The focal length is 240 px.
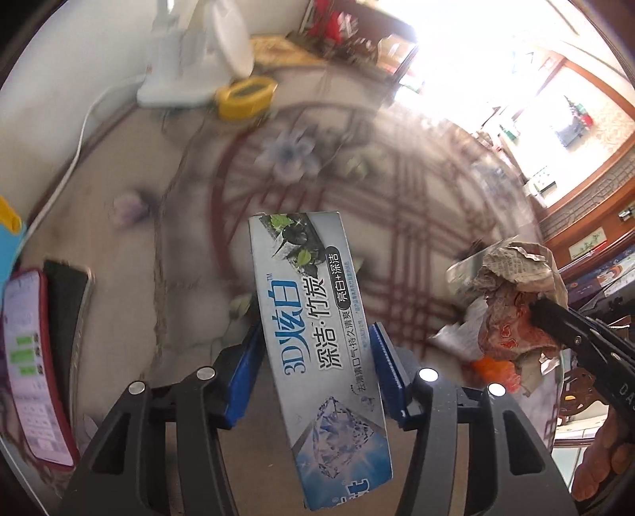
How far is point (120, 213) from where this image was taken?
162 mm

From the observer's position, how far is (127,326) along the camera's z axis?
13.4 cm

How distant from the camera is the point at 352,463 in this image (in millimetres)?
81

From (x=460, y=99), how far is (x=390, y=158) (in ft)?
15.452

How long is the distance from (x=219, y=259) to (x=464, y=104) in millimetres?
4928

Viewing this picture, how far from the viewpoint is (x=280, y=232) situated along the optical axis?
112 mm

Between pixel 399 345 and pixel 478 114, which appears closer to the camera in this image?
pixel 399 345

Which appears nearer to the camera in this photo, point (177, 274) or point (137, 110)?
point (177, 274)

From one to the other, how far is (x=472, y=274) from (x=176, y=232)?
0.899 ft

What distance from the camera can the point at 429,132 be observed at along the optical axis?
38.6cm

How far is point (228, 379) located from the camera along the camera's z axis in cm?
7.4

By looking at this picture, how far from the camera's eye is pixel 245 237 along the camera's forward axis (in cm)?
19.0

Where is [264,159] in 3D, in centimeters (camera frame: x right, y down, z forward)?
(-5.4, -11.1, 23.0)

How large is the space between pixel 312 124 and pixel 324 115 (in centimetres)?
3.5

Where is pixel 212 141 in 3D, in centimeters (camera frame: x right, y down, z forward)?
(-11.3, -13.6, 22.1)

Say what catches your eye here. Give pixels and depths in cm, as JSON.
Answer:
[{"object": "patterned table", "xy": [416, 222], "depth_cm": 25.8}, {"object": "silver-blue toothpaste box", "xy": [301, 270], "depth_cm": 10.8}, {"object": "yellow tape measure", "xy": [246, 95], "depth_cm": 23.1}]

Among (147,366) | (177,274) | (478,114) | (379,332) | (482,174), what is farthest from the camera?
(478,114)

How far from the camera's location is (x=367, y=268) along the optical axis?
8.39 inches
